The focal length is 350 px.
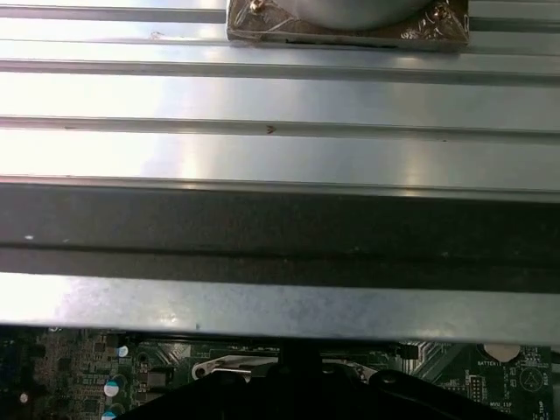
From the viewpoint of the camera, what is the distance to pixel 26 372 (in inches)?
7.36

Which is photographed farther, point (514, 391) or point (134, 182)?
point (134, 182)

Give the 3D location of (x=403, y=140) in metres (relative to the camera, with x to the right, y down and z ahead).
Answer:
(0.083, -0.048, 0.227)

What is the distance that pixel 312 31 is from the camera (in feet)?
0.735

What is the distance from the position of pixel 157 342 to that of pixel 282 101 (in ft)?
0.540

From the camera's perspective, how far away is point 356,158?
8.93 inches

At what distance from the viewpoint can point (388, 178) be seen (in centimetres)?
22.3

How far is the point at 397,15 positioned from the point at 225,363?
23.1 centimetres

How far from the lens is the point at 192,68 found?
0.232 metres

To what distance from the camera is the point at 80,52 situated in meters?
0.234

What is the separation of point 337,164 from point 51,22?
0.220 metres

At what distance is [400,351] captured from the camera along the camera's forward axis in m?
0.187

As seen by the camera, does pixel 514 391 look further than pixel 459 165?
No

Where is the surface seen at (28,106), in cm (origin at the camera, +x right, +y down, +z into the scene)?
(-16.7, -7.2, 22.9)

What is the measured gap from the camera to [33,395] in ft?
0.606

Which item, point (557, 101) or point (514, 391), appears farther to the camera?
point (557, 101)

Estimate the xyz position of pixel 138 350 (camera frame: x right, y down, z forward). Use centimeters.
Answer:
(-7.6, 7.4, 18.8)

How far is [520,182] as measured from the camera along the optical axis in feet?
0.710

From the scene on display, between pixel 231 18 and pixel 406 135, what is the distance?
5.43 inches

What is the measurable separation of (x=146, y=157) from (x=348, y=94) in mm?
139

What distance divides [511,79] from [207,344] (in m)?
0.252
